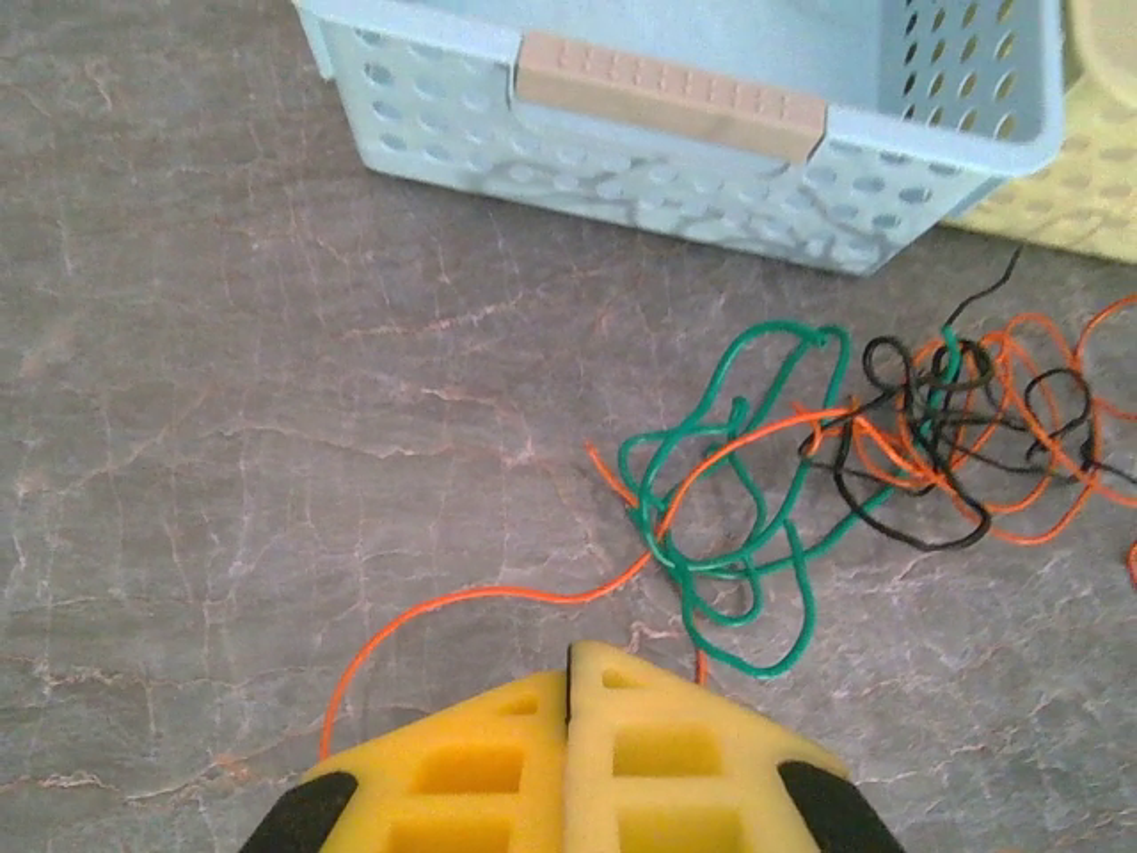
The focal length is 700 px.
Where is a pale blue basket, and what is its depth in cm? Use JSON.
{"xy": [942, 89], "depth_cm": 23.7}
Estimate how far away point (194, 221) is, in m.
0.240
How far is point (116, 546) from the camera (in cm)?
20.8
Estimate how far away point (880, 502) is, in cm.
23.5
